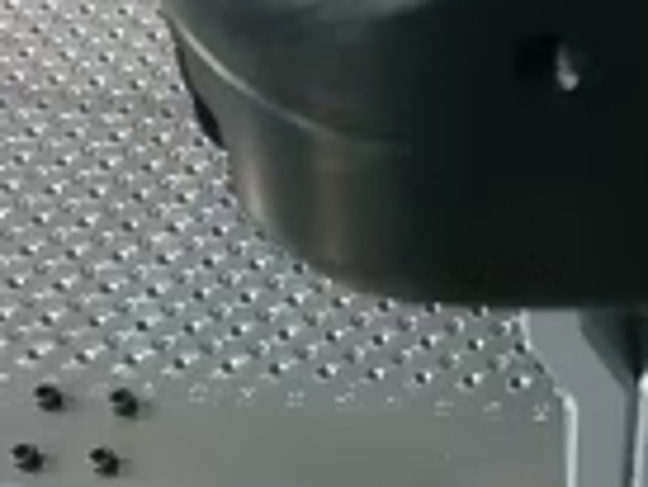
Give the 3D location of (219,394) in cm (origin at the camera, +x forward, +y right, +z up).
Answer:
(58.8, -4.2, -6.1)

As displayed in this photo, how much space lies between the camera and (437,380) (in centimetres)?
58.4

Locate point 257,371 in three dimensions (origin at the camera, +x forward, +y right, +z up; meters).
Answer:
(0.596, -0.027, -0.052)

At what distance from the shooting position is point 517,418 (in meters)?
0.56

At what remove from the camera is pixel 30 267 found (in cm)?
65.2

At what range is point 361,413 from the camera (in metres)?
0.57

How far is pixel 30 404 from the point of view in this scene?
592 mm

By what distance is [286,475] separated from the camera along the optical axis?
0.56 metres

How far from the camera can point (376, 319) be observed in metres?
0.61

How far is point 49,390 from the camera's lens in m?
0.59

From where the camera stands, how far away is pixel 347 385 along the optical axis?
586 millimetres
